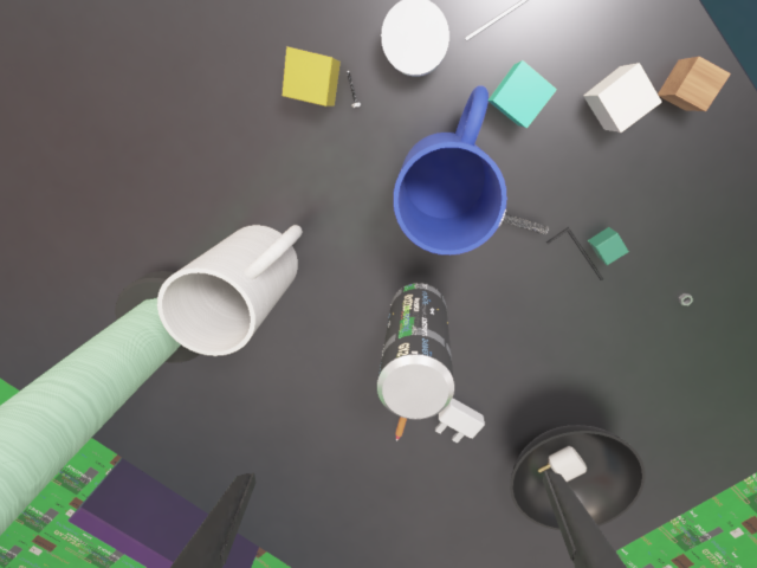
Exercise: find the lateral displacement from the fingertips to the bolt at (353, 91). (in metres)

0.038 metres left.

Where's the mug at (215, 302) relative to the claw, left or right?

Left.

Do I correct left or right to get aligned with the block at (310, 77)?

Left.

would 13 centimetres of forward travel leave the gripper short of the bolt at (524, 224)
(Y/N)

Y.

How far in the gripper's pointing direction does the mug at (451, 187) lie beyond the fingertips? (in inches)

10.5 inches.

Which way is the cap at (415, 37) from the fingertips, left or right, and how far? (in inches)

0.4 inches right.

